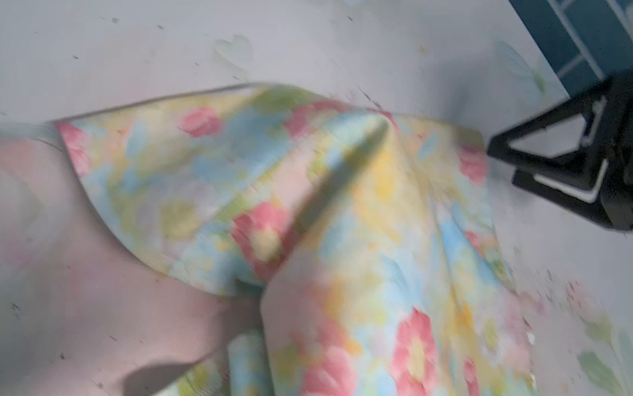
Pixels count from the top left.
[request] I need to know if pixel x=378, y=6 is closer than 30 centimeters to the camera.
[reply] No
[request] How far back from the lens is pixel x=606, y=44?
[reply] About 56.9 centimeters
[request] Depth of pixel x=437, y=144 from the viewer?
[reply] About 41.4 centimeters
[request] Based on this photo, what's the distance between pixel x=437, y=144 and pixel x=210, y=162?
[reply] About 24.6 centimeters
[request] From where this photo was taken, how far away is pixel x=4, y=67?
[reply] About 23.8 centimeters
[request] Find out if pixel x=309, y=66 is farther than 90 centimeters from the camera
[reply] No
